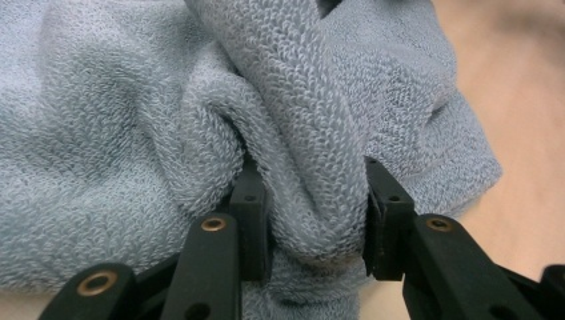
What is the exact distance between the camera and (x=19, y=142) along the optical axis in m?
0.095

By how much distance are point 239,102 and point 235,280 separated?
0.050 meters

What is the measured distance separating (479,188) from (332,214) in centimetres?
9.5

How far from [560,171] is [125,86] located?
274 mm

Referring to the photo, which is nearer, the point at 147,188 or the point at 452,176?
the point at 147,188

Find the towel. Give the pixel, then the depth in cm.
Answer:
[313,134], 7.9 cm

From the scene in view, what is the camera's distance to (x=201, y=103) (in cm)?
8.5

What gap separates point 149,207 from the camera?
9.2cm

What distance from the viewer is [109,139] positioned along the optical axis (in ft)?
0.331

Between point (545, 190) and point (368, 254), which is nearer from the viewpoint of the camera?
point (368, 254)

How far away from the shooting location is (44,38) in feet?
0.388

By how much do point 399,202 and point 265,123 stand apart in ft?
0.139

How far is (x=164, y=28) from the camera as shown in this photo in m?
0.136

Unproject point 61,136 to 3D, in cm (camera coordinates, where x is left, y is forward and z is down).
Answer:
(7.4, 9.6, -0.8)

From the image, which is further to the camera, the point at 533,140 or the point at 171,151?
the point at 533,140

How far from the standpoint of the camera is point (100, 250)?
3.39 inches

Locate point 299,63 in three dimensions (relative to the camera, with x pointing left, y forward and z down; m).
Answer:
(-0.004, 0.078, -0.026)

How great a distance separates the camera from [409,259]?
7.2cm
